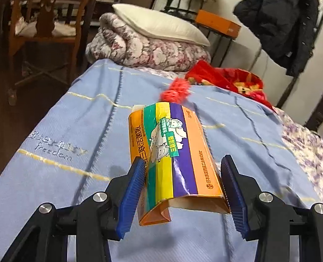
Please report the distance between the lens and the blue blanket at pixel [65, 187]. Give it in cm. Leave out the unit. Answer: 18.2
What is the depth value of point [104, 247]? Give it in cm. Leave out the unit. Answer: 5.7
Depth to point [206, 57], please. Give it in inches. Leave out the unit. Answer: 51.6
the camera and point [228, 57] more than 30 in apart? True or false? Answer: true
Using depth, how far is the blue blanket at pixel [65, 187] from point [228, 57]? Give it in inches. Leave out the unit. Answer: 69.2
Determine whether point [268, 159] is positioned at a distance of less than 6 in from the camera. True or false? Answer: false
